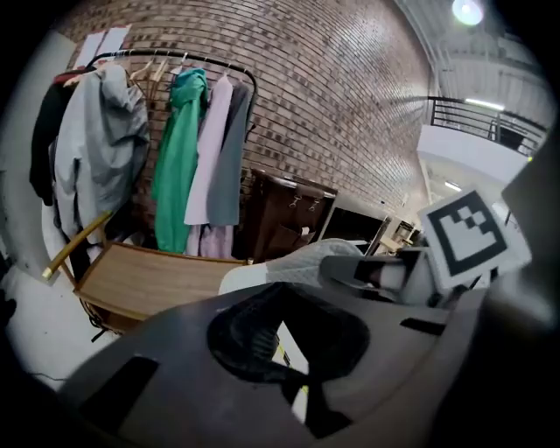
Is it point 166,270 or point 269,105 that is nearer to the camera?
point 166,270

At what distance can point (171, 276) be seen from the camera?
0.392m

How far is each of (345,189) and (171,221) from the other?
1.476 meters

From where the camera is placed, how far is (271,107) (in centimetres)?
69.9

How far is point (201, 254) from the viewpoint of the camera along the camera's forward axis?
626 millimetres

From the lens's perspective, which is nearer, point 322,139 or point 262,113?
point 262,113

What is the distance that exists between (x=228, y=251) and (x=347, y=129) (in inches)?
54.34

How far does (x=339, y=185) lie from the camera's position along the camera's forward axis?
1.260 m

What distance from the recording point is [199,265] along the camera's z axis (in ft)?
1.581

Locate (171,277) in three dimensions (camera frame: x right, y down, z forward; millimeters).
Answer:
(-408, 207, 386)

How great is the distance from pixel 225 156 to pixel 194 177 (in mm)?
123

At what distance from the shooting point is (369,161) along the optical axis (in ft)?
4.217

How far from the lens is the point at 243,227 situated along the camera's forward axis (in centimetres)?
73.3

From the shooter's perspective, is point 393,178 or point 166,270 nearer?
point 166,270

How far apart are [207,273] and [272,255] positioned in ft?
0.983

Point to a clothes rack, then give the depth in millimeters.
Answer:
(174, 150), 327 millimeters

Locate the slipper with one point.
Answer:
(302, 262)

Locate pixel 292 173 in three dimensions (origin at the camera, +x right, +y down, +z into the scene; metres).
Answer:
(0.092, -0.382, 0.999)

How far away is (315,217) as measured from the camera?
24.75 inches
